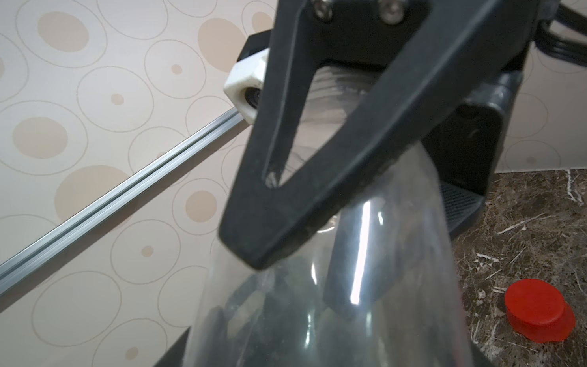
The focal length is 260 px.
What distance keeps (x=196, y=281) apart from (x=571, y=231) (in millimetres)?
661

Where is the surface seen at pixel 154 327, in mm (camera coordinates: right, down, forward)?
(-244, 238, 515)

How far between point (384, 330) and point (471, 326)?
17.32 inches

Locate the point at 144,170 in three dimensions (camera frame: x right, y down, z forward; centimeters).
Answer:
(-24.9, -2.3, 48.0)

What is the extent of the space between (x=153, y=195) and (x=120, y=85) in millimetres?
189

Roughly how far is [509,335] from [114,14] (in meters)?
0.782

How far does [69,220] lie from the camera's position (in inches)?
16.83

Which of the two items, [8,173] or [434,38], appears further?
[8,173]

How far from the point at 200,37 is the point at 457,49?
2.003 ft

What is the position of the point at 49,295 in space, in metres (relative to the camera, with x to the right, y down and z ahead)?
(-0.361, 0.155, 0.447)

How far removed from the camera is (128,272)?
19.53 inches

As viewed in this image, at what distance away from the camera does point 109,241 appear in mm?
483

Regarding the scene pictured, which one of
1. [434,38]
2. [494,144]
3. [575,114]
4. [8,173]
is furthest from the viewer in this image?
[575,114]

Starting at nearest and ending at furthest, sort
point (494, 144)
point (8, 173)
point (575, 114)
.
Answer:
point (494, 144)
point (8, 173)
point (575, 114)

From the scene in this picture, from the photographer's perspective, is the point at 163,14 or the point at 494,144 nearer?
the point at 494,144

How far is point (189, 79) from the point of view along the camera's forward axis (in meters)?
0.544

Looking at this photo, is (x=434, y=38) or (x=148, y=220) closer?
(x=434, y=38)

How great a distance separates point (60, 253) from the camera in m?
0.453

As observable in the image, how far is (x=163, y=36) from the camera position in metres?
0.522

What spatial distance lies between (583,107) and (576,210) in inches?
7.96

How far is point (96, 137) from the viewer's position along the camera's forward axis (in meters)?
0.476

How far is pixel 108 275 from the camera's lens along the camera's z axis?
482 millimetres

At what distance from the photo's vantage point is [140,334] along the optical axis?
50.4 cm
